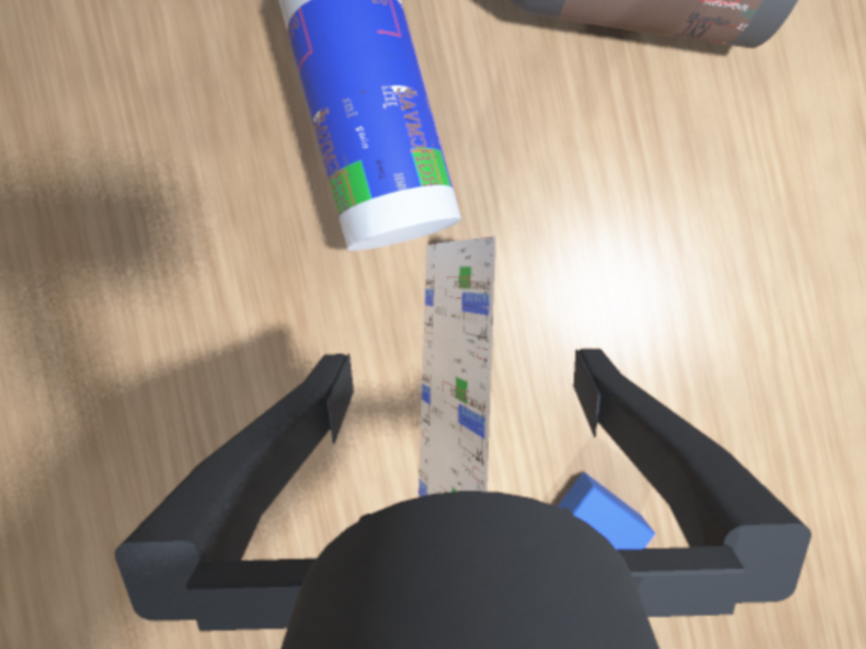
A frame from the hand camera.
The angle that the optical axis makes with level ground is 84°.
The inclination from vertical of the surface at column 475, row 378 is 27°.
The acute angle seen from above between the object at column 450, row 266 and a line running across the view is 88°.
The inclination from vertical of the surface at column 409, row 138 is 57°.
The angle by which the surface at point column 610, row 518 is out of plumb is 90°.
